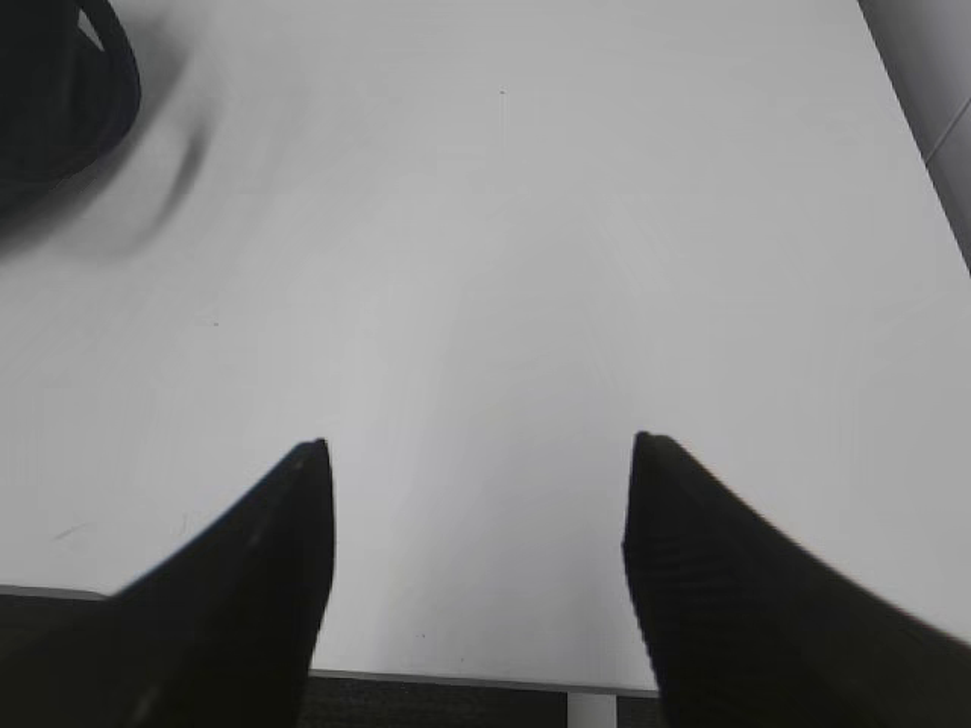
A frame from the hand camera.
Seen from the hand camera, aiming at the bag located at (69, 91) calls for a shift up.
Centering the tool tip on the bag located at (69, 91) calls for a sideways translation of 0.213 m to the left.
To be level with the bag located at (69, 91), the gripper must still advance 0.323 m.
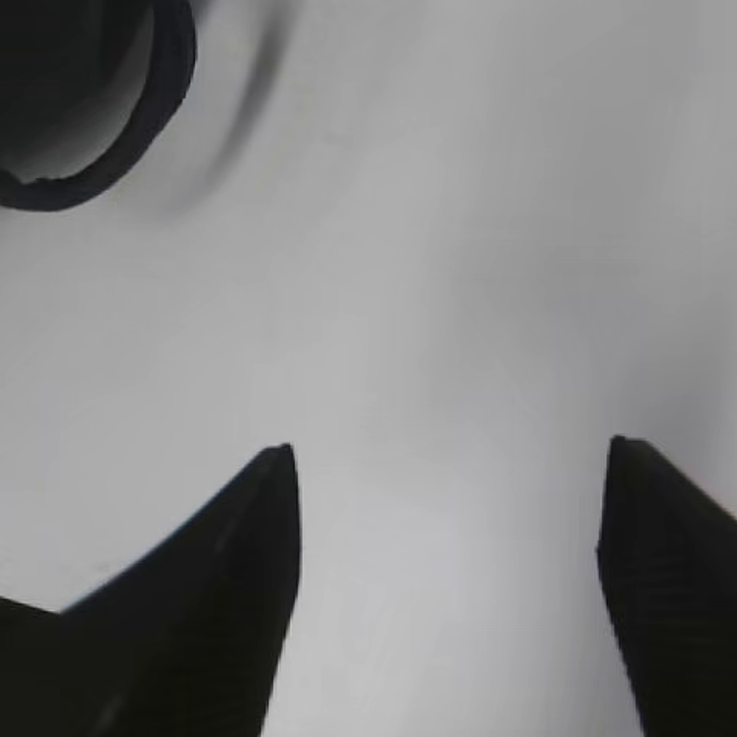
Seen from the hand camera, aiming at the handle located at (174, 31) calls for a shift up.
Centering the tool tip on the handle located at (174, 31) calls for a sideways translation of 0.094 m to the left.
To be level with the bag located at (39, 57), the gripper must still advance 0.220 m.
